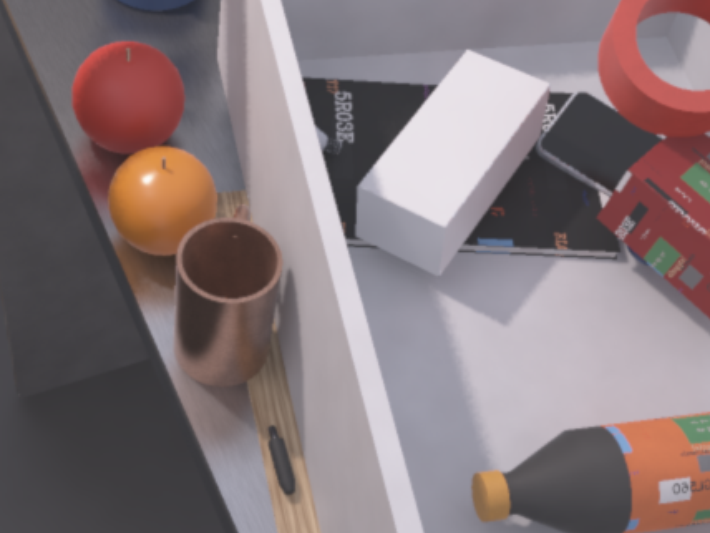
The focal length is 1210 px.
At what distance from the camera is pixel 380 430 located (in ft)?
1.977

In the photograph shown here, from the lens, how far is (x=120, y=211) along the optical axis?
0.815 m

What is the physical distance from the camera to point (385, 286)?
2.837 ft

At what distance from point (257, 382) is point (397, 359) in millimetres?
97

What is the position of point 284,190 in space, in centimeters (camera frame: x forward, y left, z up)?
(76.0, 4.4, 4.8)

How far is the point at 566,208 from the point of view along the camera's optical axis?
0.920 metres

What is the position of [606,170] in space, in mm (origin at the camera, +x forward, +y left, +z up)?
(939, -190, 73)

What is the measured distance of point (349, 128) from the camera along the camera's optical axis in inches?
36.91

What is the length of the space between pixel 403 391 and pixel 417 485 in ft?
0.229

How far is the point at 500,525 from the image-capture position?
767 mm

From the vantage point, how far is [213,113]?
3.102 ft

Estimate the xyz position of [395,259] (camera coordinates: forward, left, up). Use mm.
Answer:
(880, -29, 5)

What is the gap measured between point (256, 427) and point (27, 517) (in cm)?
103.8

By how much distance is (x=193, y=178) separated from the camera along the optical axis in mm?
819

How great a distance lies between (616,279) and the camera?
899 millimetres
